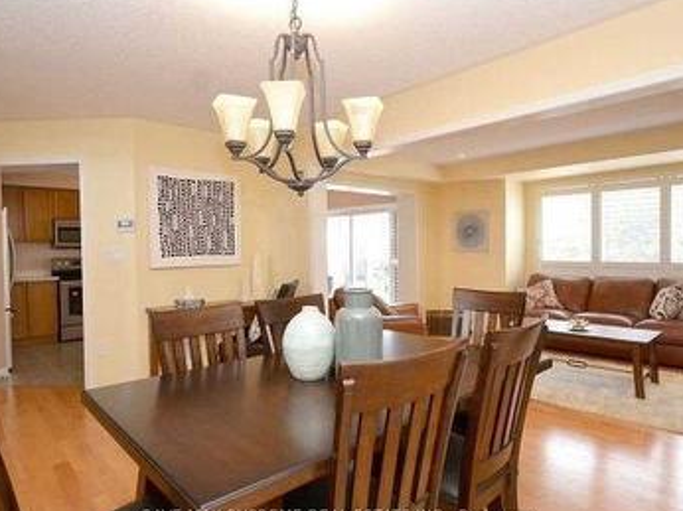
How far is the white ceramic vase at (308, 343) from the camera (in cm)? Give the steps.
Opposite edges: (308, 305), (308, 381)
Actual span ≈ 28.5 cm
Apparent span = 381 - 305 = 76 px
Focal length ≈ 470 px
Depth = focal length * actual span / apparent span = 470 * 28.5 / 76 = 176.2 cm
